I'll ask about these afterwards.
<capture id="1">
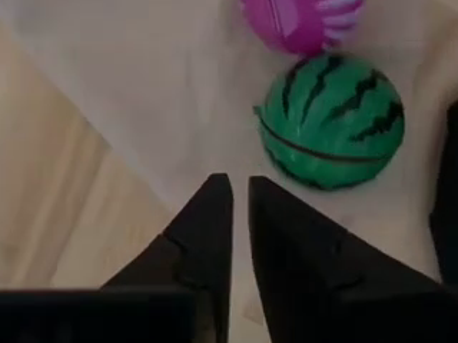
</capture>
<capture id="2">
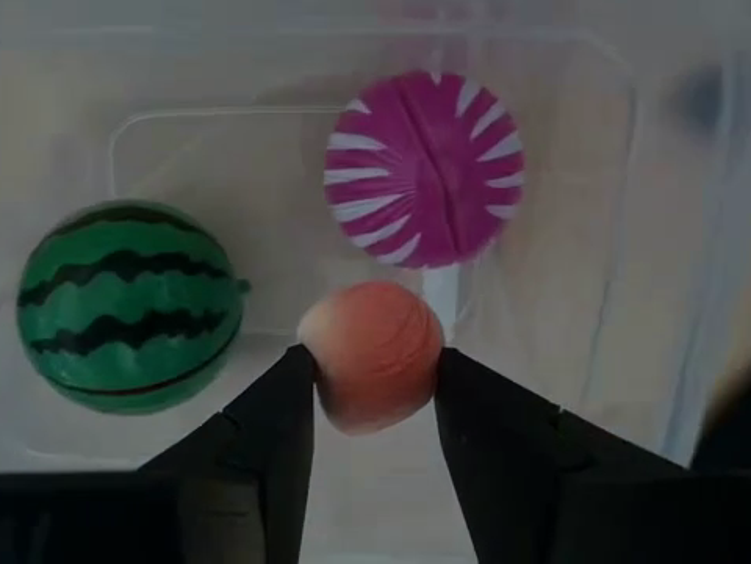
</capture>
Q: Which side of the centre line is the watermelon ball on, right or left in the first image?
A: Right.
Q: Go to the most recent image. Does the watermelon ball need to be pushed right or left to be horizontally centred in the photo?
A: Right.
